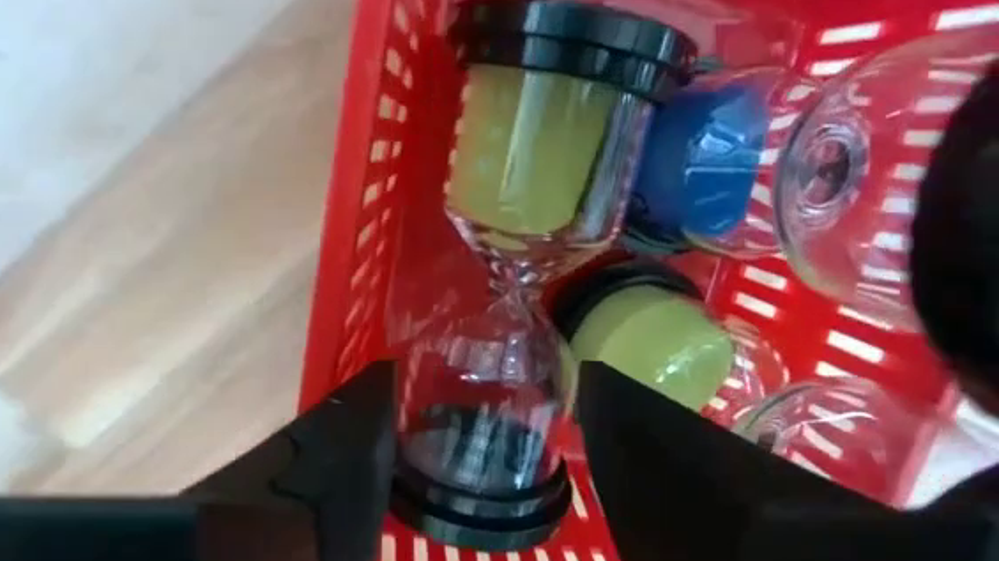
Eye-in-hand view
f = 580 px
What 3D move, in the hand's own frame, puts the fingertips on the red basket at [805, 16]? Right by 75 millimetres, up by 67 millimetres and forward by 49 millimetres.
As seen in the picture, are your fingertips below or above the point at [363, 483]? Above.
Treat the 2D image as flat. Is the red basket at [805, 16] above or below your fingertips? Above.
